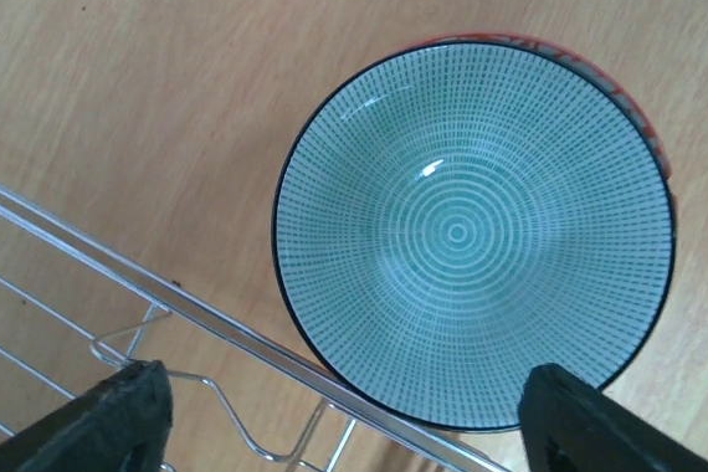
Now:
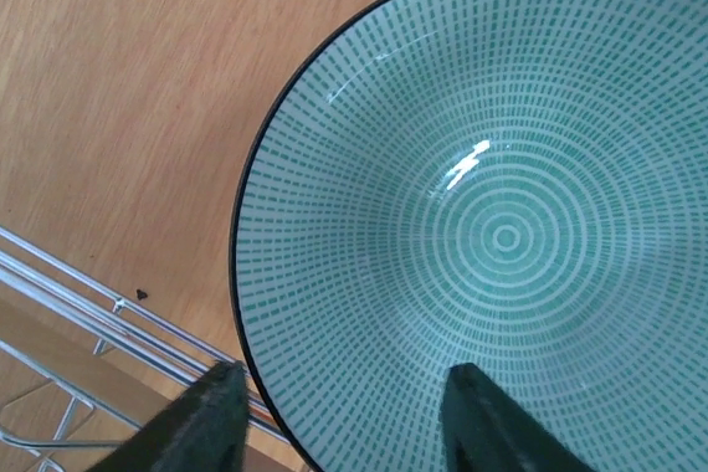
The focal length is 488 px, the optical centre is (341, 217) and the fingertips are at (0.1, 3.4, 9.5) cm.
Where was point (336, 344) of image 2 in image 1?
[339, 303]
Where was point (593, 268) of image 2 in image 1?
[517, 253]
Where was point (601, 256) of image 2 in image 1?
[523, 244]
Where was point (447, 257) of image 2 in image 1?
[415, 246]
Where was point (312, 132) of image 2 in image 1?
[326, 145]
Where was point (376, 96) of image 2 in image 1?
[369, 126]
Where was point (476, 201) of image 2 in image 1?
[435, 206]
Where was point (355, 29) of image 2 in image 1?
[359, 79]
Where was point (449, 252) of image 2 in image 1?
[416, 243]
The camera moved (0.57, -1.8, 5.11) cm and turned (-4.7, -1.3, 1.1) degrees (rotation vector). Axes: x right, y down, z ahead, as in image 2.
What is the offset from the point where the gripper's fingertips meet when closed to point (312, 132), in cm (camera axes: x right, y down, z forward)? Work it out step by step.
Same point in image 1: (326, 145)
Lens distortion: small
Corrected for the turn = (326, 145) rotated by (4.7, 1.3, -1.1) degrees = (335, 104)
Disparity in y = 104 − 132 = -28 px
Pixels from centre = 104 − 217 = -113 px
Depth = (focal length × move down − pixels from centre × move ahead) / disparity = (488 × (-1.8) − (-113) × 5.11) / (-28) = (-878.4 − (-577.43)) / (-28) = -300.97 / (-28) = 10.7 cm
Right of the camera = (x − centre x) × depth / focal length = (312 − 341) × 10.7 / 488 = -0.6 cm
Down from the camera = (y − centre y) × depth / focal length = (132 − 217) × 10.7 / 488 = -1.9 cm
Offset = (right, down, depth) − fingertips = (-0.6, -1.9, 10.7) − (0.1, 3.4, 9.5) = (-0.7, -5.3, 1.2) cm
Would the fingertips close on that exact spot? no
